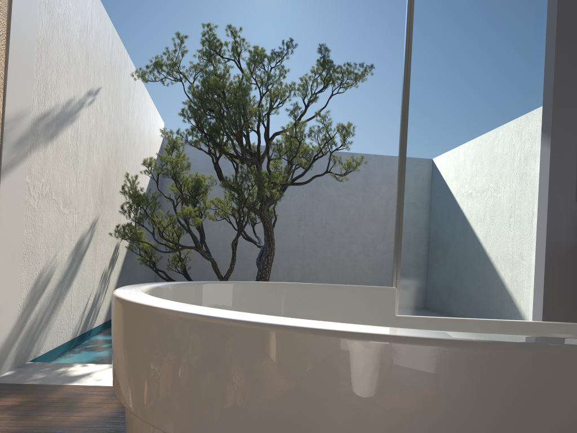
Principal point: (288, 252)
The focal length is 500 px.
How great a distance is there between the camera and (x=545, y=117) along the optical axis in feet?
10.1

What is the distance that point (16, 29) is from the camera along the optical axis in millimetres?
2853

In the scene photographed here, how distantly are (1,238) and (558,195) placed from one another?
129 inches

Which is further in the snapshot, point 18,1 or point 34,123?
point 34,123

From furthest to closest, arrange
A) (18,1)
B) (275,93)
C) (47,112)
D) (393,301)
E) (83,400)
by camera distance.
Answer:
(275,93) → (47,112) → (18,1) → (83,400) → (393,301)

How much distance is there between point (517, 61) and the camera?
10.2ft

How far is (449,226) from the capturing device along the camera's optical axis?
10.0 feet

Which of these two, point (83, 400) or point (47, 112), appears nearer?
point (83, 400)

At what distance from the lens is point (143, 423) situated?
0.61m

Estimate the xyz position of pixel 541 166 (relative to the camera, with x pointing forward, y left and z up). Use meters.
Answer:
(3.08, -1.57, 0.54)

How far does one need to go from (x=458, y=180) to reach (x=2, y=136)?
2.66 meters

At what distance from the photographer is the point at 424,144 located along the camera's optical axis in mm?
3042

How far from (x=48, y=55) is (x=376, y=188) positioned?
6526 mm

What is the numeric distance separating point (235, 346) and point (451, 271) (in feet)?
9.14

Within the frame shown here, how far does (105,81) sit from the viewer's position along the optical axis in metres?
4.77

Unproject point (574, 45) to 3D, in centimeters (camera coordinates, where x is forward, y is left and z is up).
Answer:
(303, -174, 126)

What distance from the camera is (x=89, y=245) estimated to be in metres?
4.58

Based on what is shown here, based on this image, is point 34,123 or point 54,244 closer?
point 34,123

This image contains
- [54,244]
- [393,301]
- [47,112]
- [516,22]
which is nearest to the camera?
[393,301]

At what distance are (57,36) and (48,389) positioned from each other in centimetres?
242

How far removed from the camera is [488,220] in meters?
3.08

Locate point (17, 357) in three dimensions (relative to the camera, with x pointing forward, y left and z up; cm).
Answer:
(313, 170, -66)

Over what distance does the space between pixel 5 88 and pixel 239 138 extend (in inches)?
112
